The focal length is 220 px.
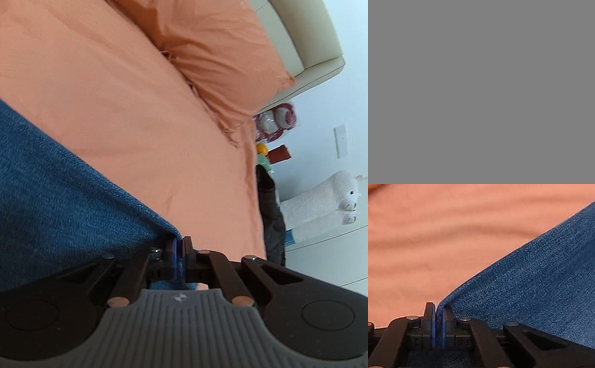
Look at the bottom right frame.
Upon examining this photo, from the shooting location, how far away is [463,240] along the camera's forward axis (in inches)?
12.46

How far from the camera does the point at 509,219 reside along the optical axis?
1.038ft

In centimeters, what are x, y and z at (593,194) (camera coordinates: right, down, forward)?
(18.6, -12.3, 30.2)

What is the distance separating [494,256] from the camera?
0.951ft

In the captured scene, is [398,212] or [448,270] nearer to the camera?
[448,270]

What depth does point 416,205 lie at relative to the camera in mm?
390

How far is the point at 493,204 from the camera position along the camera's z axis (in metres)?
0.34

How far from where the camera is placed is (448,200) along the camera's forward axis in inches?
14.70

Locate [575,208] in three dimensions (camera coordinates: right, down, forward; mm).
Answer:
(145, -96, 297)

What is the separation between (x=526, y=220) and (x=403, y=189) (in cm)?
29.4

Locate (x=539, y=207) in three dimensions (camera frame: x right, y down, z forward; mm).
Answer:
(92, -102, 314)

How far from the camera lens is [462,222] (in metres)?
0.34

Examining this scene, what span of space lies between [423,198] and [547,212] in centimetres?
24.0

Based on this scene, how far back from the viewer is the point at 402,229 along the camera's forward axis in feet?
1.19

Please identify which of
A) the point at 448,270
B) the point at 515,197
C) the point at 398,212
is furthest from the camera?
the point at 398,212

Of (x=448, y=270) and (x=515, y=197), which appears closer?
(x=448, y=270)

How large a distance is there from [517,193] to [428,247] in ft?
0.56

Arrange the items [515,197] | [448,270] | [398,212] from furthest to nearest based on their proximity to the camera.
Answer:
[398,212]
[515,197]
[448,270]

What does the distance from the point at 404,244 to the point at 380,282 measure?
7.6cm

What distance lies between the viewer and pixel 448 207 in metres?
0.36

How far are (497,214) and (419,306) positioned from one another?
0.18 m

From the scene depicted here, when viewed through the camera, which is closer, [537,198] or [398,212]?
[537,198]

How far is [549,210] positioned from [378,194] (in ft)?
1.30
